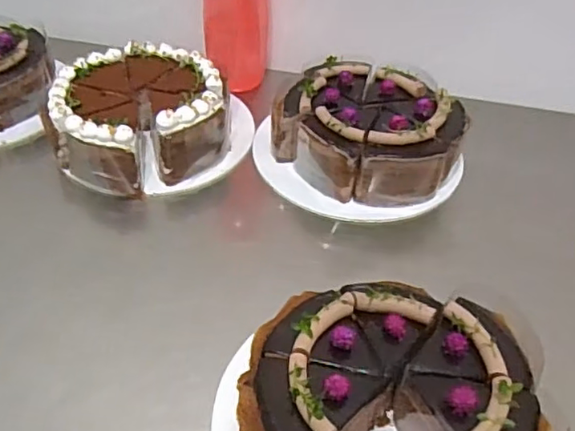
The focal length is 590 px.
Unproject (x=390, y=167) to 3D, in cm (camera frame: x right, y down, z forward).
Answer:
(9.1, -4.3, 52.7)

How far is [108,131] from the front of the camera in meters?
0.52

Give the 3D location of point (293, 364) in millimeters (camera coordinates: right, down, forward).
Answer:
(4, 90, 355)

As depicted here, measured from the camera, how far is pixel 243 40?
673 mm

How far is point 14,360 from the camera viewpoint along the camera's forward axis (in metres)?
0.41

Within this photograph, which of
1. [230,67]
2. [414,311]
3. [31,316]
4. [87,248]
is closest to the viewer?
[414,311]

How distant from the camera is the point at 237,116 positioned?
654 millimetres

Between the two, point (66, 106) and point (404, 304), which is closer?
point (404, 304)

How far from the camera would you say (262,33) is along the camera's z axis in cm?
66.9

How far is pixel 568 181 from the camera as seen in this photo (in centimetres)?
59.1

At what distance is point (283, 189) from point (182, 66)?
0.18 meters

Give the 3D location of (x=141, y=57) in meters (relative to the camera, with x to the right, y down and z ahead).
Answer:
(-0.159, -0.173, 0.631)

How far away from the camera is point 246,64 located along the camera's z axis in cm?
69.0

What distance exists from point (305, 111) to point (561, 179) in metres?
0.26

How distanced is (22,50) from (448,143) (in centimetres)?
46.0

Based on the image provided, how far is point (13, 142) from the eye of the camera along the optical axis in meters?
0.61

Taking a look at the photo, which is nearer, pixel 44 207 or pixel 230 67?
pixel 44 207

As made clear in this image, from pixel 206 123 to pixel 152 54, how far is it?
0.444 feet

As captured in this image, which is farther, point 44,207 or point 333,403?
point 44,207

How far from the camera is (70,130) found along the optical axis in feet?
1.74

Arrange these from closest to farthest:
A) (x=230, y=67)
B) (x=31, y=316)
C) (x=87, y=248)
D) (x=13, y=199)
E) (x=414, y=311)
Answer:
(x=414, y=311)
(x=31, y=316)
(x=87, y=248)
(x=13, y=199)
(x=230, y=67)

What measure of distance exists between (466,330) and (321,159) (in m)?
0.22

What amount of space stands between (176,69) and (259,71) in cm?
11.9
